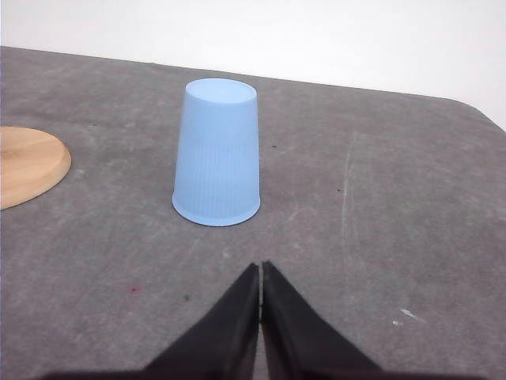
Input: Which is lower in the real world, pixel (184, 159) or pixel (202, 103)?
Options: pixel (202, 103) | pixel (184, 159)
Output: pixel (184, 159)
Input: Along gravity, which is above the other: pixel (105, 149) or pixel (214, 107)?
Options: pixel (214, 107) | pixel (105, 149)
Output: pixel (214, 107)
